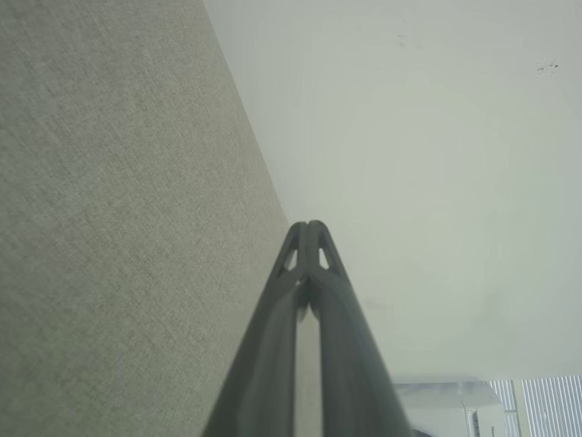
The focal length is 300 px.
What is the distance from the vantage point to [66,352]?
0.497ft

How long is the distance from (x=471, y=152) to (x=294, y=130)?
389mm

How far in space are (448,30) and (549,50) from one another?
0.194 meters

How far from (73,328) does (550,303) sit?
112.1cm

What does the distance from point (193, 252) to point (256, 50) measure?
1.475 feet

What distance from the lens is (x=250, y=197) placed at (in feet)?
1.223

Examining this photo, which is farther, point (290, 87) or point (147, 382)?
point (290, 87)

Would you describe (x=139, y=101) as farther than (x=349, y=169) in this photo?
No

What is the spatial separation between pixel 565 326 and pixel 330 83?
1010 mm

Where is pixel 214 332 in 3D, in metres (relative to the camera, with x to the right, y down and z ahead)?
(-0.064, 0.097, 0.262)

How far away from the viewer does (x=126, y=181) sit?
195 mm

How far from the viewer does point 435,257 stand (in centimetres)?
78.6

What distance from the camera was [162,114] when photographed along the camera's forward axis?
0.236 meters

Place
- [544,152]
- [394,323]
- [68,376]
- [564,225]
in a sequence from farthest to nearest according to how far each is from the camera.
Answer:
[394,323]
[564,225]
[544,152]
[68,376]

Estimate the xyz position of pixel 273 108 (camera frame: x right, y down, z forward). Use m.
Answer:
(-0.035, -0.225, 0.605)

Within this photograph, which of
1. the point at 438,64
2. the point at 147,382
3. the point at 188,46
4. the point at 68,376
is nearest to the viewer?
the point at 68,376

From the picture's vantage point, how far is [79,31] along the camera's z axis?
0.175 metres

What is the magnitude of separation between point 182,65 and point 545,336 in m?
1.182

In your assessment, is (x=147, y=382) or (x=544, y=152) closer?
(x=147, y=382)

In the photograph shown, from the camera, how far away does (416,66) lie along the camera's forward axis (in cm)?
51.9

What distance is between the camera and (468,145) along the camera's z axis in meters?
0.592

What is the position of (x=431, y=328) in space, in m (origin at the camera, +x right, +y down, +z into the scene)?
(0.476, 0.375, 0.970)

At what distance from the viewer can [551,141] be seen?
1.836 feet
